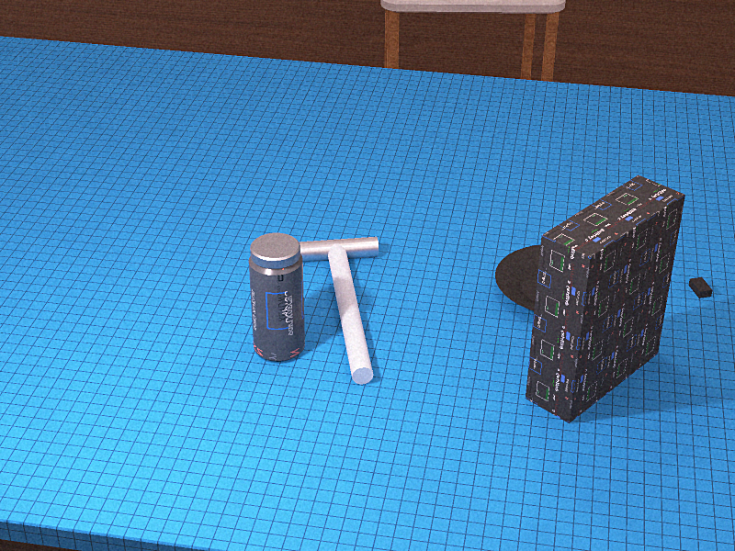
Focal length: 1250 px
Question: checking depth order, the surface at (319, 331) or the box located at (602, 296) nearer the camera? Use a full sentence.
Answer: Out of the surface at (319, 331) and the box located at (602, 296), closest to the camera is the box located at (602, 296).

Question: Can you tell how far the surface at (541, 333) is from the camera? A rough figure will do. Use a full sentence.
Answer: The depth of the surface at (541, 333) is 1.4 m.

Question: distance the block located at (700, 287) and the jar located at (277, 297)
A rough figure will do. Use a full sentence.
Answer: In the real scene, the block located at (700, 287) and the jar located at (277, 297) are separated by 0.6 m, point to point.

Question: From the surface at (541, 333), how far is the hammer located at (346, 294)? A rough figure will do. Use a full sentence.
Answer: The distance from the surface at (541, 333) to the hammer located at (346, 294) is 0.3 m.

Question: Please tell me whether the jar located at (277, 297) or the surface at (210, 100) is farther from the camera. Use a full sentence.
Answer: When the jar located at (277, 297) and the surface at (210, 100) are compared by camera distance, the farther is the surface at (210, 100).

Question: Quick one: depth of the hammer located at (346, 294)? A rough figure will do. Use a full sentence.
Answer: The camera sees the hammer located at (346, 294) at a depth of 1.6 m.

Question: Where along the depth axis is the block located at (700, 287), counting from the camera? A rough figure will do. Use a full sentence.
Answer: The block located at (700, 287) appears at a camera distance of 1.6 m.

Question: Distance of the surface at (256, 397) relative to the box located at (602, 296)? A rough figure will do. Use a full sentence.
Answer: The straight-line distance between the box located at (602, 296) and the surface at (256, 397) is 0.4 m.

